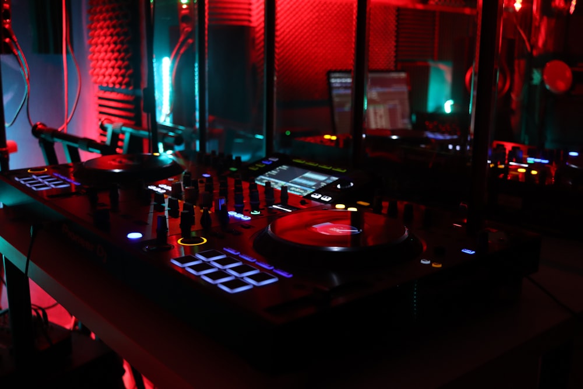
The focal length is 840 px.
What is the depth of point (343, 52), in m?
2.137
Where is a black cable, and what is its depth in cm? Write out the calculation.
Pixel: (30, 247)
Edge pixels: (25, 276), (35, 224)
Size in pixels = √((35 - 25)² + (276 - 224)²) = 53 px
Physical size ≈ 8.3 cm
Distance from the camera = focal length · physical size / size in pixels = 840 · 8.3 / 53 = 131.5 cm
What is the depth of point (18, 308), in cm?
154.5
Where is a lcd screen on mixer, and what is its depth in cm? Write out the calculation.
Pixel: (295, 179)
Edge pixels: (256, 177), (337, 179)
Size in pixels = √((337 - 256)² + (179 - 177)²) = 81 px
Physical size ≈ 14.5 cm
Distance from the camera = focal length · physical size / size in pixels = 840 · 14.5 / 81 = 150.4 cm
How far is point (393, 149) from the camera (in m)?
1.677
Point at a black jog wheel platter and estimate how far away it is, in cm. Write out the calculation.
Pixel: (337, 238)
Edge pixels: (256, 237), (420, 239)
Size in pixels = √((420 - 256)² + (239 - 237)²) = 164 px
Physical size ≈ 21.8 cm
Distance from the camera = focal length · physical size / size in pixels = 840 · 21.8 / 164 = 111.7 cm
